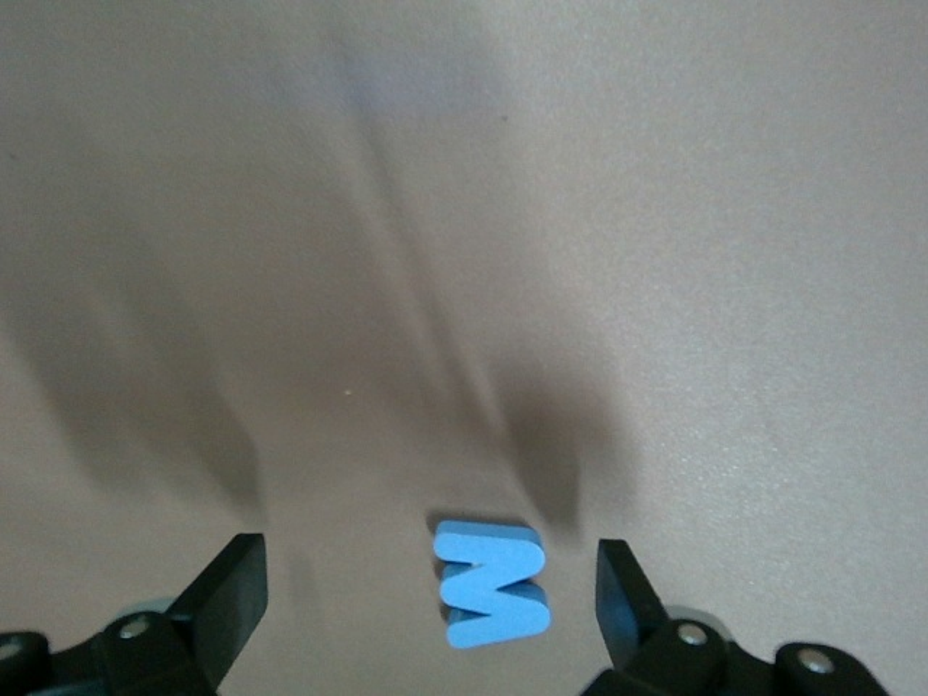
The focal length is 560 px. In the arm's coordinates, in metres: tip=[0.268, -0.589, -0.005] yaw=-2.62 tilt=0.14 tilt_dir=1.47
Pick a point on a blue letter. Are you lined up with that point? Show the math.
Blue letter: pixel (498, 608)
Where the gripper would land: (435, 556)
Error right in the image ≈ 0.019 m
Error up in the image ≈ -0.013 m
Image right, in the arm's axes = (cos(yaw), sin(yaw)) = (cos(-2.62), sin(-2.62)) = (-0.867, -0.498)
Image up, in the arm's axes = (-sin(yaw), cos(yaw)) = (0.498, -0.867)
Move = error right * image right + error up * image up = 0.019 * (-0.867, -0.498) + (-0.013) * (0.498, -0.867) = (-0.023, 0.002) m
Goal = tip + move = (0.268, -0.589) + (-0.023, 0.002) = (0.245, -0.587) m
Length of the move = sqrt((-0.023)^2 + 0.002^2) = 0.023 m
Lined up (within 0.02 m)? 0.023 >= 0.02, so no
